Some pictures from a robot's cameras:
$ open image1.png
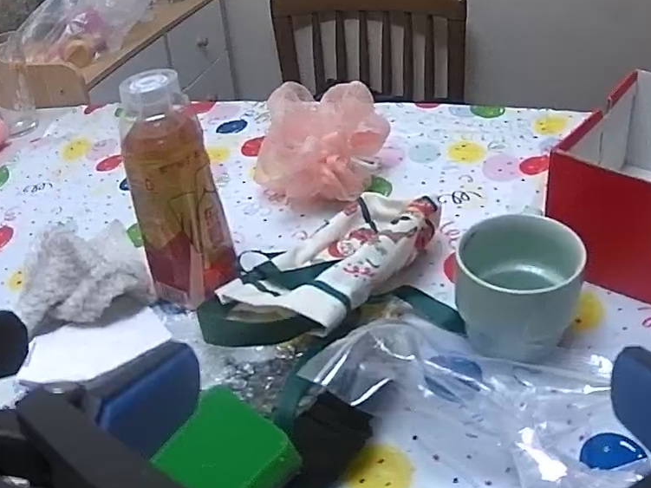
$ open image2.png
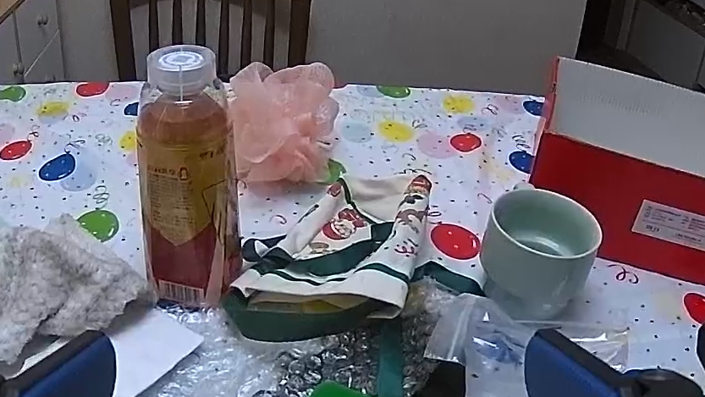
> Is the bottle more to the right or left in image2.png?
Left.
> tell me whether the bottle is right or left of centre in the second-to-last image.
Left.
